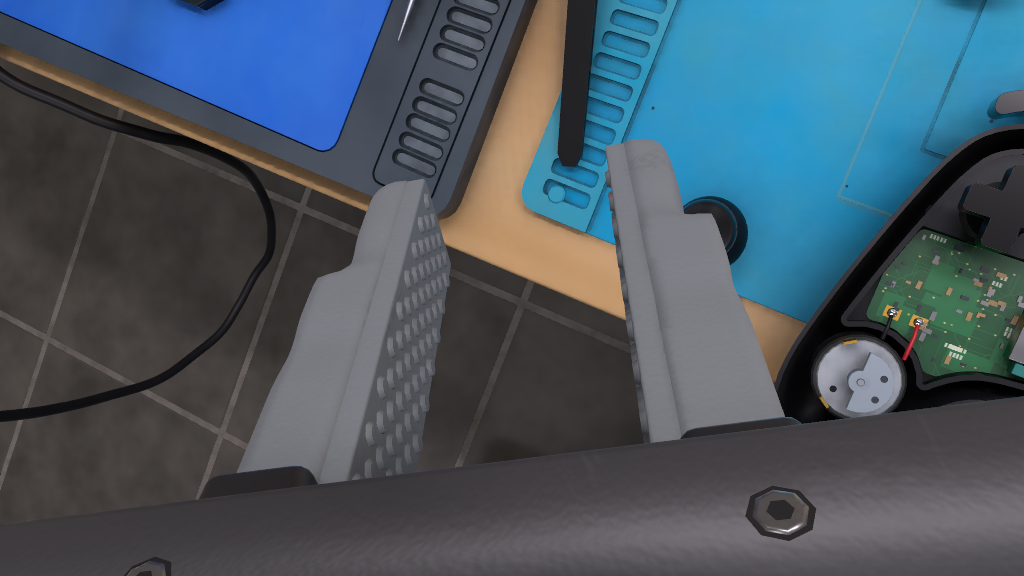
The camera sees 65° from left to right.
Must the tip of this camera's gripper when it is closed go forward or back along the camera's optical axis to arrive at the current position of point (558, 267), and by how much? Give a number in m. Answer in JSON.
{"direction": "forward", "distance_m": 0.119}

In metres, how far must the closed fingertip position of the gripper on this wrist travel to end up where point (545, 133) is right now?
0.123

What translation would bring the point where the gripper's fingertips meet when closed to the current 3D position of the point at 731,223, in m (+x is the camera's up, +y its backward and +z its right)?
(0.004, -0.082, 0.062)

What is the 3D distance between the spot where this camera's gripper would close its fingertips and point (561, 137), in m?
0.118

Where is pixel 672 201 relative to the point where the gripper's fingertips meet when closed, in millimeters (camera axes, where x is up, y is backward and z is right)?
(-2, 28, 22)

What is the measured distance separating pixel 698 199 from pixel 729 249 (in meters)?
0.024

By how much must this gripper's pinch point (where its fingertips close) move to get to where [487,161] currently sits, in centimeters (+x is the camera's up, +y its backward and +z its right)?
(2.9, -12.7, -1.1)

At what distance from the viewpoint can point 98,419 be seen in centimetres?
125.9

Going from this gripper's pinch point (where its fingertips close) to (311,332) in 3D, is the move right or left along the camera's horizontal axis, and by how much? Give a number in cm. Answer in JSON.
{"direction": "left", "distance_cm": 3.1}

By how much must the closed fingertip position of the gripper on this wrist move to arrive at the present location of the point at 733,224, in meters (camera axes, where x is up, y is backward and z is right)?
(0.003, -0.082, 0.062)

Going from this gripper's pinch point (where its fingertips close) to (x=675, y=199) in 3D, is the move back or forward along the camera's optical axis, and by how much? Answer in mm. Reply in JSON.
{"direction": "back", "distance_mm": 27}

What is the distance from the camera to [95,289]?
1262 mm

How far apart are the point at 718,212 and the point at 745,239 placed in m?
0.020

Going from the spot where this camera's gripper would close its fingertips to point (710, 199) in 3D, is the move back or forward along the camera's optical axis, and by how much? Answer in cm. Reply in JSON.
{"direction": "forward", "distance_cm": 8.6}

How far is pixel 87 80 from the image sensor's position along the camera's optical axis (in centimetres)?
33.0

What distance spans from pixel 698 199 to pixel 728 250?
24mm

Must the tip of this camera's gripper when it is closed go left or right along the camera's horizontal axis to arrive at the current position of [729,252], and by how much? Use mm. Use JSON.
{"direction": "right", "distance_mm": 65}

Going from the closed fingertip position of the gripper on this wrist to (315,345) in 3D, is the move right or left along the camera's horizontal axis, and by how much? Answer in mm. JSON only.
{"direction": "left", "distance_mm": 29}

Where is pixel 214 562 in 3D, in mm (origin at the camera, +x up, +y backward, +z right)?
(-22, -65, -24)

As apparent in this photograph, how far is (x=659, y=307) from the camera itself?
3.98 inches
